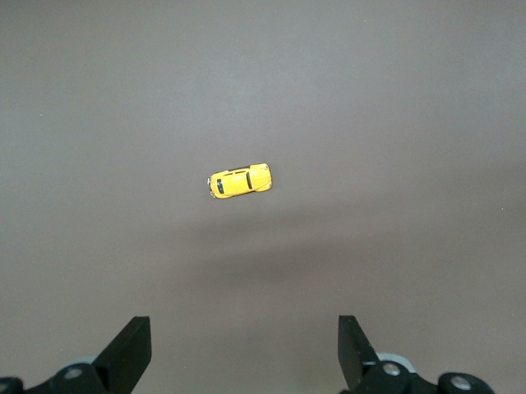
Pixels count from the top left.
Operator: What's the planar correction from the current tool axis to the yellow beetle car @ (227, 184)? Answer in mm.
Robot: 55 left; 57 up
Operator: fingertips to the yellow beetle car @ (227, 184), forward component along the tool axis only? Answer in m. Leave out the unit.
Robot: 0.382
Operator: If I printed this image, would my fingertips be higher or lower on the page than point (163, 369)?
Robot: higher
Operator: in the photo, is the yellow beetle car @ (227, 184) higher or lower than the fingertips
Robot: higher
